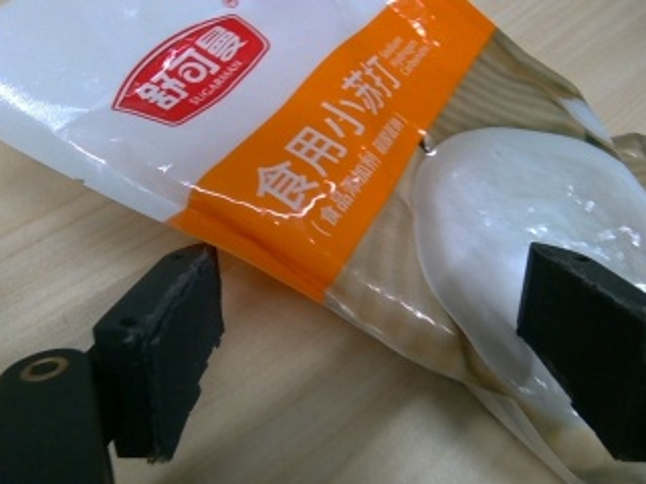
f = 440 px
Of pixel (564, 378) and the baking soda bag at (330, 160), the shallower in depth is pixel (564, 378).
From where the picture was taken, pixel (592, 291) is about 7 centimetres away.
Measured in 3D, the distance from pixel (560, 196) to pixel (592, 291) is 6 centimetres.
A straight line from pixel (564, 378) to the baking soda bag at (330, 160) would be 7 centimetres long.
Taking depth into account, pixel (449, 382) and pixel (568, 456) are 3 centimetres apart.
In this photo, of pixel (414, 343) and pixel (614, 398), the one closer to the camera is pixel (614, 398).
